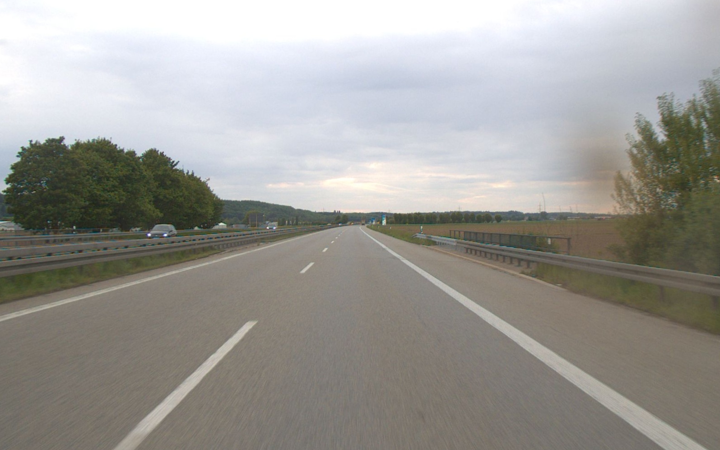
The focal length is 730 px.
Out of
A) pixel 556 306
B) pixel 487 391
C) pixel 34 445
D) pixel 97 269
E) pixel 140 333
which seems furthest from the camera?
pixel 97 269

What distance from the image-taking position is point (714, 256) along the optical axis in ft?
54.3

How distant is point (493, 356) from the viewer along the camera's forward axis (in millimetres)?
8619

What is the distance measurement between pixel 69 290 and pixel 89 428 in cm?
1195

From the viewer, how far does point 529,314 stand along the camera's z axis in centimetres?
1289

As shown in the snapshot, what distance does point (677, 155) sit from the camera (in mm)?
25811

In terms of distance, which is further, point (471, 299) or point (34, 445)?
point (471, 299)

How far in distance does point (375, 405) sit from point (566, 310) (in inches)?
325

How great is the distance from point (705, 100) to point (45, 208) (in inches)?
2417

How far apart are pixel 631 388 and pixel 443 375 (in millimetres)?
1825

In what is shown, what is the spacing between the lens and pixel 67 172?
70.5 metres

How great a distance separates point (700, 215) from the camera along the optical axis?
1712cm

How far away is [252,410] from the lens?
6.02 m

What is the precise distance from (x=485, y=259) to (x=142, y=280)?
15903 mm

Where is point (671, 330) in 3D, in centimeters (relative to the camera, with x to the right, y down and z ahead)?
(476, 154, 1109)

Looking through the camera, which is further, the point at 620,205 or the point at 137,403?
the point at 620,205

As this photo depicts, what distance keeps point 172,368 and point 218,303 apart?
6.52 metres

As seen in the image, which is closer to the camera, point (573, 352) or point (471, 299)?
point (573, 352)

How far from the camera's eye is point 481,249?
32.2 metres

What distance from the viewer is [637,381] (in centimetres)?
730

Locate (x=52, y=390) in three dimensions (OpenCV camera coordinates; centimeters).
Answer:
(-280, 144, 667)

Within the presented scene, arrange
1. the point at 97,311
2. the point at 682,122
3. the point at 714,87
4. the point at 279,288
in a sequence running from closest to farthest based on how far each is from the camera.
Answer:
the point at 97,311
the point at 279,288
the point at 714,87
the point at 682,122

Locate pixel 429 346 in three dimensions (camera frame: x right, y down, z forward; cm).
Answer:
(90, 148, 934)
